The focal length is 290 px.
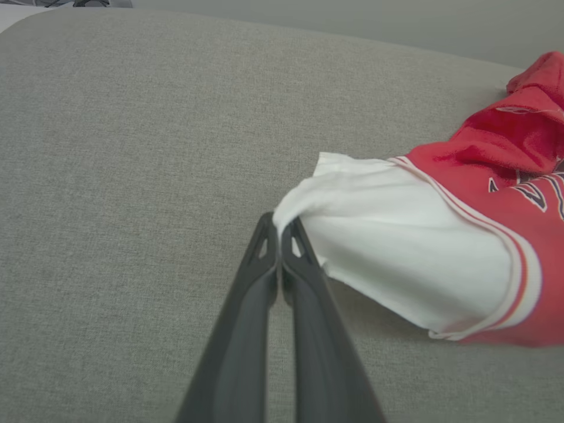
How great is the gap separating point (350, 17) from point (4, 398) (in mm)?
697

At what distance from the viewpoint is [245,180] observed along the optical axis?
0.232m

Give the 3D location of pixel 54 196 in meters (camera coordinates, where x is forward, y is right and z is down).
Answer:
(0.205, -0.171, -0.011)

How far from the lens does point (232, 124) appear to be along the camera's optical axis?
257 mm

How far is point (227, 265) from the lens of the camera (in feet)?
0.661

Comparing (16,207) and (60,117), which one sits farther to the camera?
(60,117)

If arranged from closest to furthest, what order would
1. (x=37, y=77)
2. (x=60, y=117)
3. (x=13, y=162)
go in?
(x=13, y=162) → (x=60, y=117) → (x=37, y=77)

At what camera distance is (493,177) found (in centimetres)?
25.0

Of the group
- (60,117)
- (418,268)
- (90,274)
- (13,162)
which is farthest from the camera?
(60,117)

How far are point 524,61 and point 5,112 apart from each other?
85.7 centimetres

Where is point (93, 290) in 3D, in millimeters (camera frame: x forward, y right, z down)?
(183, -124, 52)

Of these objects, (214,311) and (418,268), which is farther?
(214,311)

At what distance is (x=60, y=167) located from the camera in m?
0.216

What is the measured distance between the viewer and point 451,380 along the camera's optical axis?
19.4 centimetres

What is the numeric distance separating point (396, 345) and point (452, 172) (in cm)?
14.6

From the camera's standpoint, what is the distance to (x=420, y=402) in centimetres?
18.7

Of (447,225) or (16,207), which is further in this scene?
(16,207)

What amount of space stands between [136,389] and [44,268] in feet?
0.332

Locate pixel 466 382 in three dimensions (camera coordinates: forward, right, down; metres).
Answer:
(0.195, 0.122, 0.114)

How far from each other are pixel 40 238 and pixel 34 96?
154 millimetres

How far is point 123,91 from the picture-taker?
0.855 feet

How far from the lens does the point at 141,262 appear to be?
0.194m

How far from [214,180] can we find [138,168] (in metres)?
0.062
